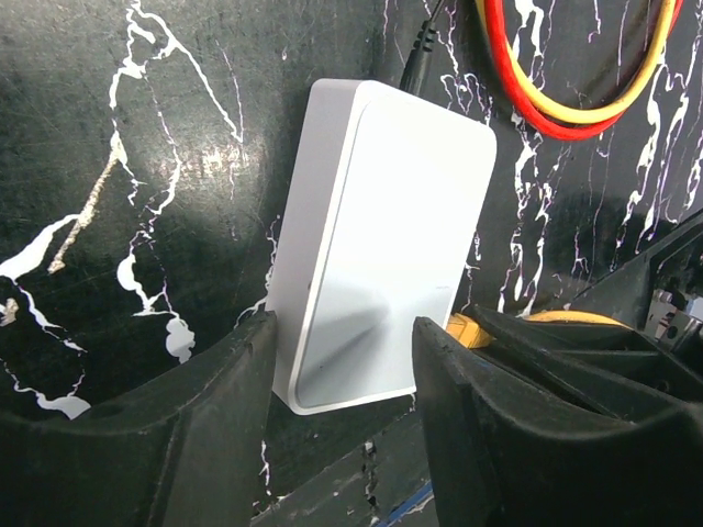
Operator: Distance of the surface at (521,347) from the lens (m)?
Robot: 0.198m
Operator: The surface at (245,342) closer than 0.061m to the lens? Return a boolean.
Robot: false
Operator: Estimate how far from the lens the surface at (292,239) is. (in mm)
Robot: 143mm
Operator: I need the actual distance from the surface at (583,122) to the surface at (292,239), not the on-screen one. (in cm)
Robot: 16.1cm
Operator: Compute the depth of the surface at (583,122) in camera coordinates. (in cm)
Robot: 22.2cm
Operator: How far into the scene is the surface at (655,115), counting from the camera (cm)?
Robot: 29.9cm
